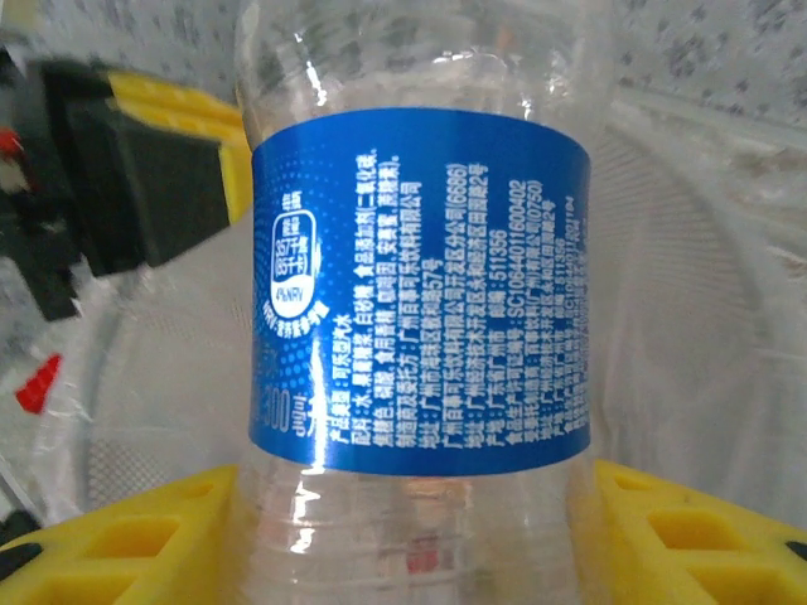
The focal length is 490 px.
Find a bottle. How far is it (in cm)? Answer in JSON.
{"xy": [421, 131], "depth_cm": 7.1}
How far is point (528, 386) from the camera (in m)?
0.071
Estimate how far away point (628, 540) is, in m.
0.065
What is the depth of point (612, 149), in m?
0.506
